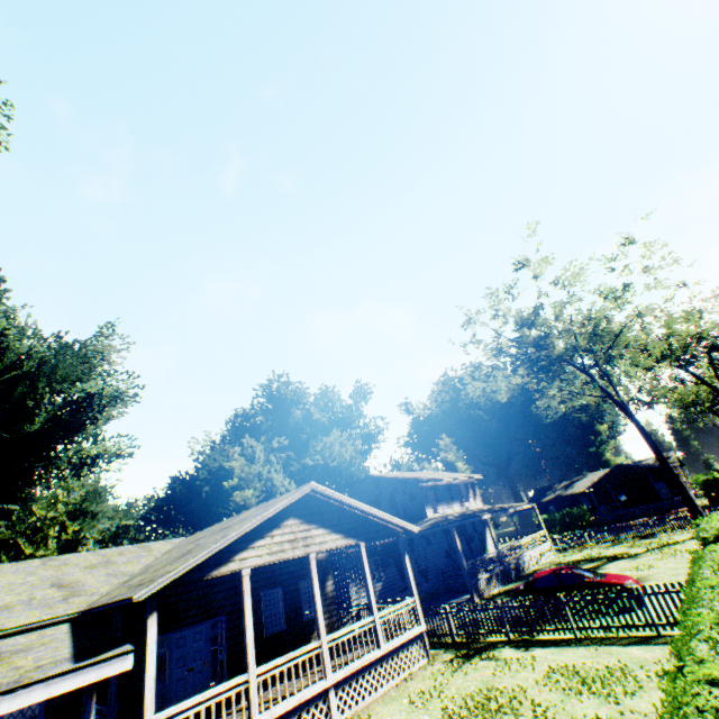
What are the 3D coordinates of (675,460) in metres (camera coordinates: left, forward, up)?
(-44.07, 50.09, -14.01)

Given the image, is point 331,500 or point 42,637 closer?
point 42,637

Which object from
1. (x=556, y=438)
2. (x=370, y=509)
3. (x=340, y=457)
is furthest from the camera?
(x=556, y=438)

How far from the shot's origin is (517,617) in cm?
1391

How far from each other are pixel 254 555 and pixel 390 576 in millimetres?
16444

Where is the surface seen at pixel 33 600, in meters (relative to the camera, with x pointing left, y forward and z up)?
(9.97, 10.98, -7.36)

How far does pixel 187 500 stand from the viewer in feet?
150

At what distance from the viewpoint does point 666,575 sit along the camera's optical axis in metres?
17.1

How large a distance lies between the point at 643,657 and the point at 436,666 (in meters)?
6.55

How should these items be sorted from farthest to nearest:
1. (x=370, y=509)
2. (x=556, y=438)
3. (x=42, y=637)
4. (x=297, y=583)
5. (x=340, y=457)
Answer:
(x=556, y=438) → (x=340, y=457) → (x=297, y=583) → (x=370, y=509) → (x=42, y=637)

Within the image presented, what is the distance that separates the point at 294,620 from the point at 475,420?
6533 centimetres

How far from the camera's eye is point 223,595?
13328 mm

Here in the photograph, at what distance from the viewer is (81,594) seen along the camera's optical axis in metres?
11.5

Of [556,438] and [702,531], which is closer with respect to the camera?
[702,531]

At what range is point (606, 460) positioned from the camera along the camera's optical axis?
234 ft

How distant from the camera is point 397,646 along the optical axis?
13125 millimetres

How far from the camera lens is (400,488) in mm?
32125

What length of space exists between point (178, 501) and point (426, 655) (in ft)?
135

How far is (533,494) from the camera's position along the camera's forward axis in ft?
205

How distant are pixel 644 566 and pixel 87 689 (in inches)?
981

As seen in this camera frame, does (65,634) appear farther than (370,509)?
No

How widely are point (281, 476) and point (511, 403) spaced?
178 ft

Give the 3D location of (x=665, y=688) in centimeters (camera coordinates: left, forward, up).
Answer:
(-403, 474, -433)
